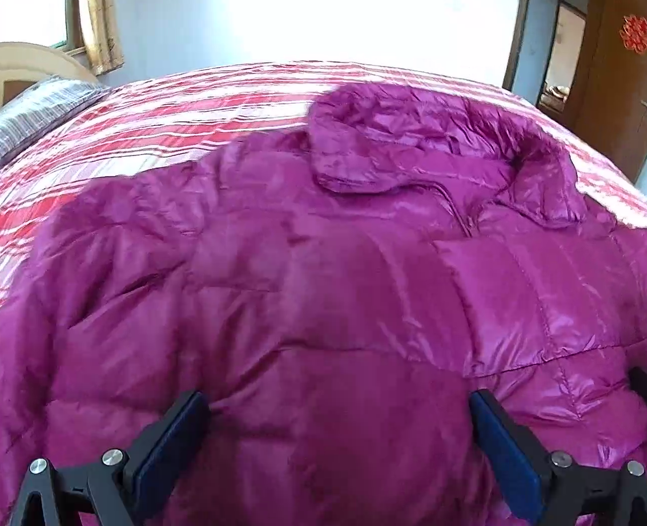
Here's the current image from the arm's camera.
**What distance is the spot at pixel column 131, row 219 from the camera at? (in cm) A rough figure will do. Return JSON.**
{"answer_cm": 16}

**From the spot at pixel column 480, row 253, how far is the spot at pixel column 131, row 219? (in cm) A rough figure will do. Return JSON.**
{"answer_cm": 20}

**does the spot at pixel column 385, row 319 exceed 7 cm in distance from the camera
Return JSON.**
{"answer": true}

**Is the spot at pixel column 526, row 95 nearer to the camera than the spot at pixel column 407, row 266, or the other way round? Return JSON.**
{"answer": "spot at pixel column 407, row 266"}

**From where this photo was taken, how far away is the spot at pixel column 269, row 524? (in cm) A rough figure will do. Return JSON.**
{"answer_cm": 7}

